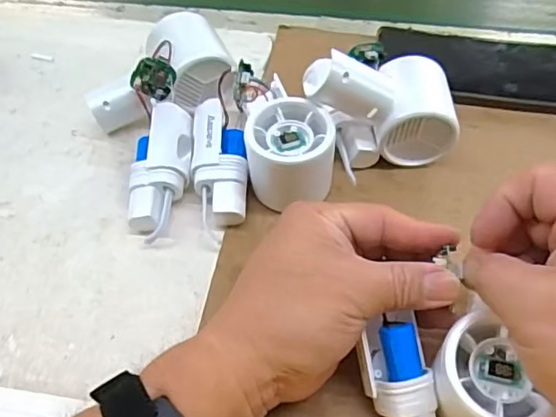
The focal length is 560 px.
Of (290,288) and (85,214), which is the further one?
(85,214)

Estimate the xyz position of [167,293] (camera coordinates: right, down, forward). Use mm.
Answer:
(-70, 54, 360)

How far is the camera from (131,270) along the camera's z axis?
1.216 feet

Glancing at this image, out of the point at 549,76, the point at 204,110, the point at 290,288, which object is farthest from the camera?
the point at 549,76

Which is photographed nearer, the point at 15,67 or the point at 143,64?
the point at 143,64

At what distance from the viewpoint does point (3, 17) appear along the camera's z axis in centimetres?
53.4

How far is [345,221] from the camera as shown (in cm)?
29.0

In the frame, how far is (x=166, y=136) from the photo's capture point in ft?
1.290

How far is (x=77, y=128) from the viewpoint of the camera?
1.484 feet

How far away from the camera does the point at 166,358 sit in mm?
272

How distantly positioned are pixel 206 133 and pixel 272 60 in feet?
0.429

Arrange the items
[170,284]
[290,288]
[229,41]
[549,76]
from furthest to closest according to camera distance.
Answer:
[229,41]
[549,76]
[170,284]
[290,288]

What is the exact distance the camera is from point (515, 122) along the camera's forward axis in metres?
0.434

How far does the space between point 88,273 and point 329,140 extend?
7.00 inches

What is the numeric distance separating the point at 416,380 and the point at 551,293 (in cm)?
9.3

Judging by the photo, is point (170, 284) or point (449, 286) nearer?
point (449, 286)

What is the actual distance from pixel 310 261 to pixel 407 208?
0.467 feet

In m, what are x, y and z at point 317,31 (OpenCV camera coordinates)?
(0.037, -0.163, 0.514)

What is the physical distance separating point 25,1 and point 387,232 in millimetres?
453

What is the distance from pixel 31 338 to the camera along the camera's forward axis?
34.5cm

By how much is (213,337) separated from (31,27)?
39.3 centimetres

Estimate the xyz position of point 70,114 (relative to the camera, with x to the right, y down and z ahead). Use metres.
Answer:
(-0.168, -0.076, 0.461)

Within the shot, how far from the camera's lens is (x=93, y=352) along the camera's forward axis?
0.335 m
